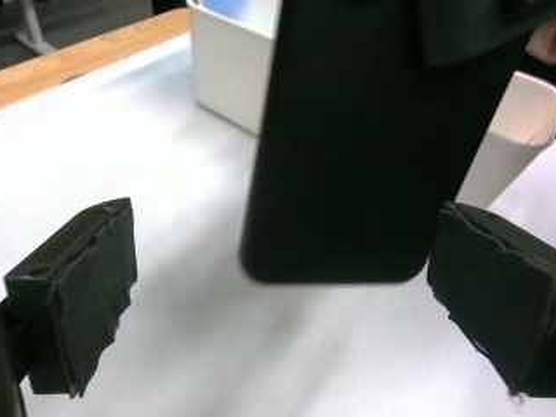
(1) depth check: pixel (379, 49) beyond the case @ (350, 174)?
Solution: no
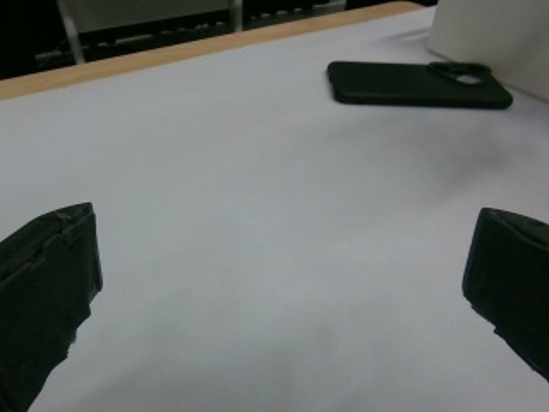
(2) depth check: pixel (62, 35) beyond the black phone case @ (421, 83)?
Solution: yes
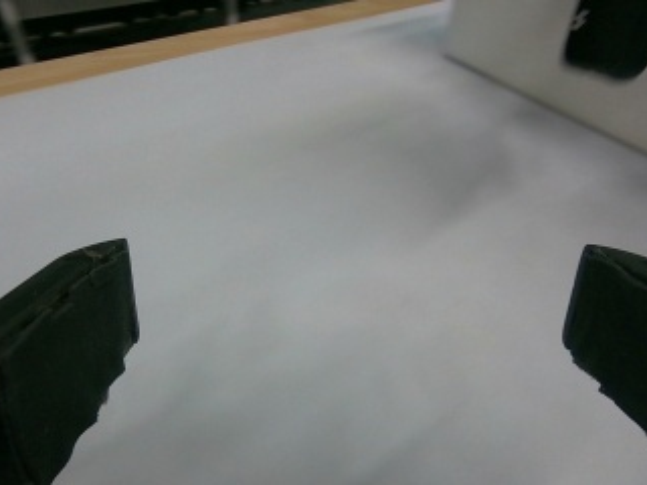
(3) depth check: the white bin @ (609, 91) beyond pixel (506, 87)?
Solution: no
